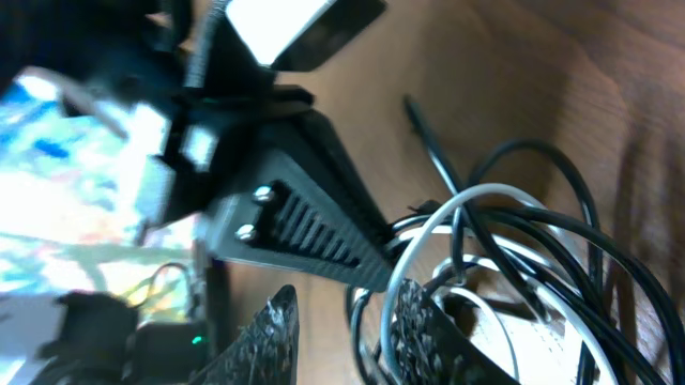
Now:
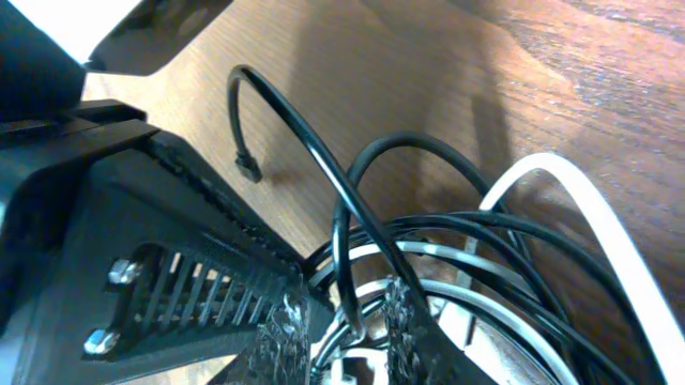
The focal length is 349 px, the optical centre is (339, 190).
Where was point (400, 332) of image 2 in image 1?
on the gripper
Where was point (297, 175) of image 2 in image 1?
[405, 140]
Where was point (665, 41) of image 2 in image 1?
out of view
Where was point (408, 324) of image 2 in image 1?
on the gripper
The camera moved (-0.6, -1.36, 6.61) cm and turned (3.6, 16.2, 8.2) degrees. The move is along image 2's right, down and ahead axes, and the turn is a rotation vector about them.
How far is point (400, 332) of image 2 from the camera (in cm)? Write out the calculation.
Match in image 1: it moves with the camera, so can't triangulate
Depth by eye: about 7.3 cm
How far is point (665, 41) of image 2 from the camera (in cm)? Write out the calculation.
Match in image 1: out of view, so can't triangulate
Depth by eye: about 9.3 cm
